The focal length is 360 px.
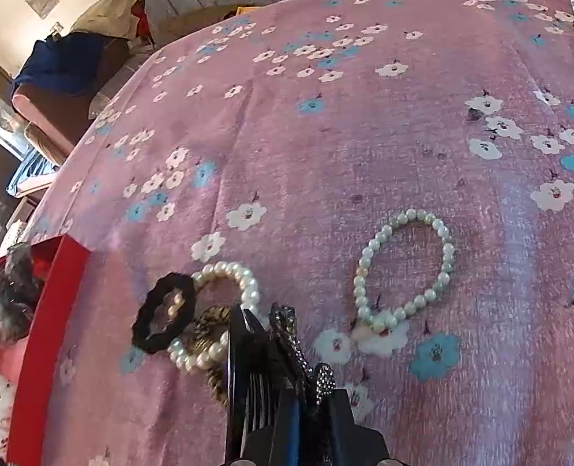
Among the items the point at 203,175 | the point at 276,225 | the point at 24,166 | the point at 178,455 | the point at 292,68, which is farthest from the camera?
the point at 24,166

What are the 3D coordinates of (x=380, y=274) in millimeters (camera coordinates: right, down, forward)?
(47, 20, 174)

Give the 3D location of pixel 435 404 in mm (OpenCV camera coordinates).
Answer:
(64, 70, 128)

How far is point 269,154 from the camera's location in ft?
0.876

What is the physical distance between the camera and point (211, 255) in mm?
232

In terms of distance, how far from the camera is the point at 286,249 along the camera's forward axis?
0.208 m

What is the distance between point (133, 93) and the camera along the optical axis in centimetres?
53.2

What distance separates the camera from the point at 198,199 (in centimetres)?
27.3

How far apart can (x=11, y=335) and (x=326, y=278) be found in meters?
0.305

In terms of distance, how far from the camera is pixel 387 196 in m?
0.201

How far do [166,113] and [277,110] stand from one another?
0.180 meters

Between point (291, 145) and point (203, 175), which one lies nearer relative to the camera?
point (291, 145)

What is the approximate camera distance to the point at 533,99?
0.657ft

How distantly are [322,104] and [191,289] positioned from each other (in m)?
0.180

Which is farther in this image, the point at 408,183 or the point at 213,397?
the point at 408,183

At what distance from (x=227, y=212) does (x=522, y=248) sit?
0.188 meters

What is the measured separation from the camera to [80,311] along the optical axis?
0.269 meters

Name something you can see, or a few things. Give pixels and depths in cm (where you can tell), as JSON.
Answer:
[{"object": "black tie", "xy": [162, 313]}, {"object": "rhinestone bow", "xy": [292, 342], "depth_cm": 12.6}, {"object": "pearl bracelet", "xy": [228, 278]}, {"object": "leopard tie", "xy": [208, 327]}]
